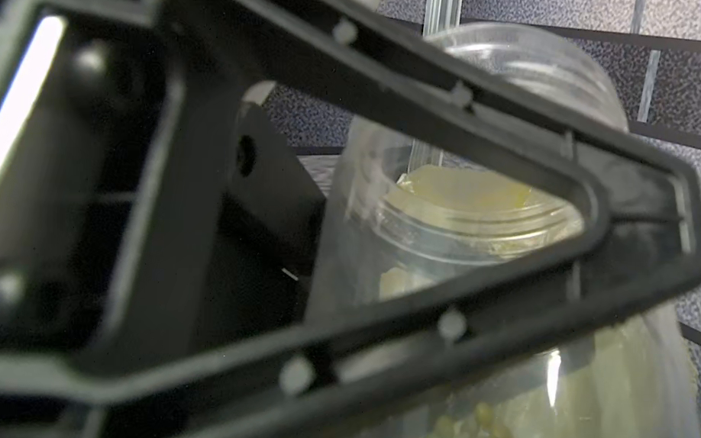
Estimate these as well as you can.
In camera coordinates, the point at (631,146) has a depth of 78 mm.
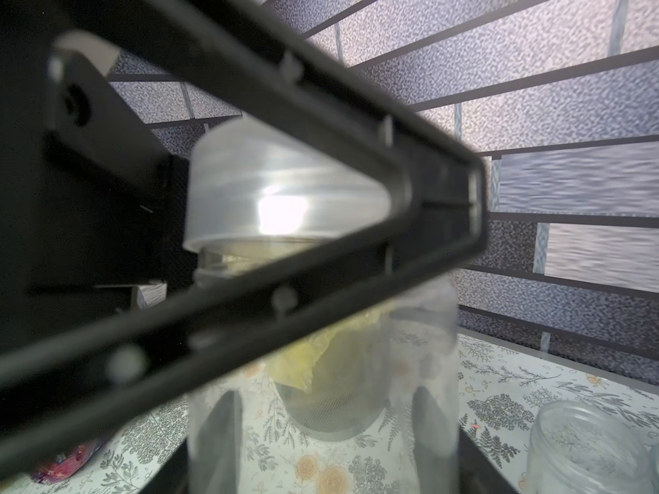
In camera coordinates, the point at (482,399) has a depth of 401 mm.
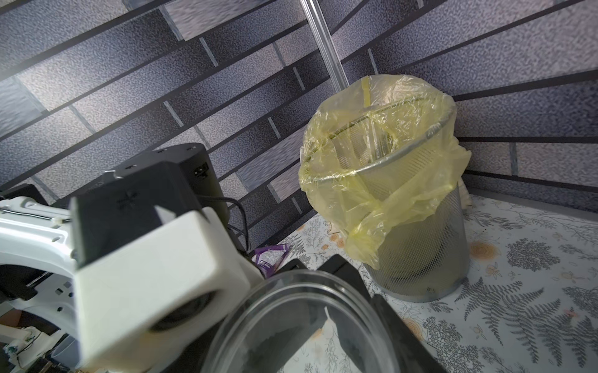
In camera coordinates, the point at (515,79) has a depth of 359 mm.
